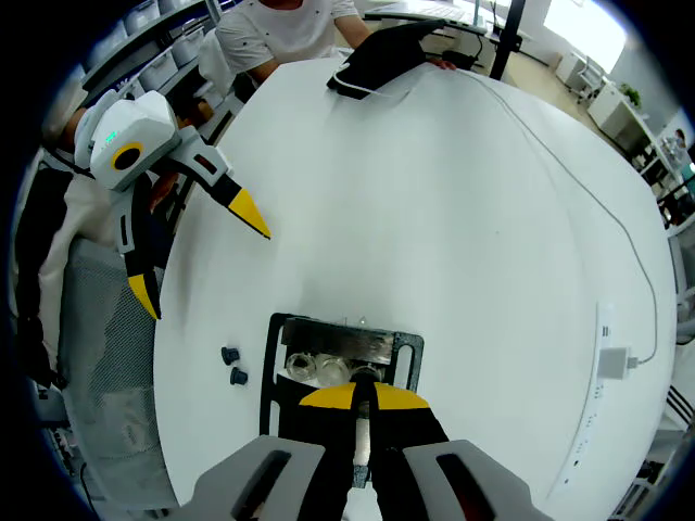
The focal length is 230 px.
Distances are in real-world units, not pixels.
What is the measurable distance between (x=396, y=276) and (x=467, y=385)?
0.403 ft

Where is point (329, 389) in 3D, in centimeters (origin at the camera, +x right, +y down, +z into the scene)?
(-1.4, 5.3, 9.7)

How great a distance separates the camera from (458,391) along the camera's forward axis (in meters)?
0.176

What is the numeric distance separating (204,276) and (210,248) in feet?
0.111

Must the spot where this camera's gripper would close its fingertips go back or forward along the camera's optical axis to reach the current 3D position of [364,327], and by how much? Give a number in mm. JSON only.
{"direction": "forward", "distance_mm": 70}

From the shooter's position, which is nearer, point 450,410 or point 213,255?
point 450,410

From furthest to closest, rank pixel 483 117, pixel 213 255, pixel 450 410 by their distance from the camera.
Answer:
pixel 483 117 → pixel 213 255 → pixel 450 410

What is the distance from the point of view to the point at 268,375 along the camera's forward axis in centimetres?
18.6

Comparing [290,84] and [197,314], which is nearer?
[197,314]

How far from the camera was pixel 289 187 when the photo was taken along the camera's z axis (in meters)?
0.236

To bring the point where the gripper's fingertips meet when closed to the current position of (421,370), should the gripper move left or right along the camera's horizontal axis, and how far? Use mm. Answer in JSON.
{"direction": "right", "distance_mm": 50}

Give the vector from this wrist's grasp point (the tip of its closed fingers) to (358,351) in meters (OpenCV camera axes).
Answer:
(-0.005, -0.010, 0.024)

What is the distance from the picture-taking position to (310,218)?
22.4 cm

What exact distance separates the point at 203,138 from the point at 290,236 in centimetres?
13.3

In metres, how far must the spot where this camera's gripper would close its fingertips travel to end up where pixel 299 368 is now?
0.050

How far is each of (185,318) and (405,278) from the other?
24.8cm

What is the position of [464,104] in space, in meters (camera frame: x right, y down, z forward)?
(0.165, -0.270, 0.264)

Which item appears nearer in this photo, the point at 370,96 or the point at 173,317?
the point at 173,317

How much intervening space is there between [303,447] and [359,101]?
0.378m

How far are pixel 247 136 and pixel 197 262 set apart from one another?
20.0 centimetres

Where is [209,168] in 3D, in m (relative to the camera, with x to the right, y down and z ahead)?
(-0.125, -0.088, 0.146)

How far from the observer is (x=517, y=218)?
0.696ft

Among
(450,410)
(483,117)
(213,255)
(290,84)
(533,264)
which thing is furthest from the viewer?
(290,84)

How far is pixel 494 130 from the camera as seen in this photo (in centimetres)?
24.7

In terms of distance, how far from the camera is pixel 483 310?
19.2 cm

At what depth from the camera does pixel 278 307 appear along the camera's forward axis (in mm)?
204

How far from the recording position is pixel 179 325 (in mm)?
205
